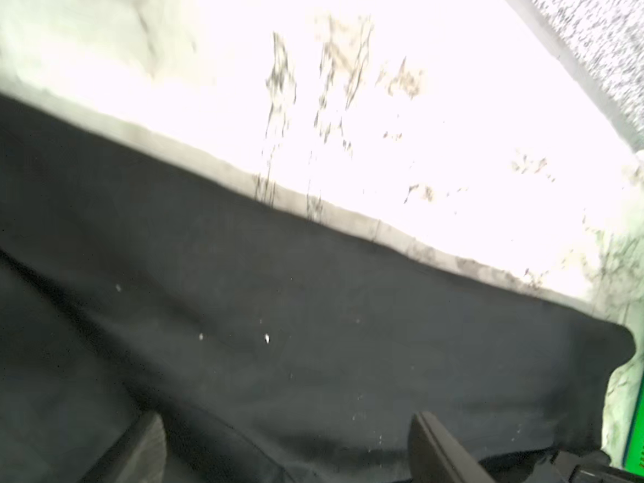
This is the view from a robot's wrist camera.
In this photo, of point (x=322, y=121) and point (x=568, y=336), the one closer to the camera is point (x=322, y=121).
The depth of point (x=384, y=438) is 215 mm.
The depth of point (x=46, y=49) is 95 mm.
In this photo, of point (x=284, y=85) and point (x=337, y=423), the more distant one is point (x=337, y=423).
The z-distance from the camera to point (x=292, y=226) is 154 mm.
The real-world distance between point (x=568, y=336) and point (x=337, y=423) is approximately 234 mm.
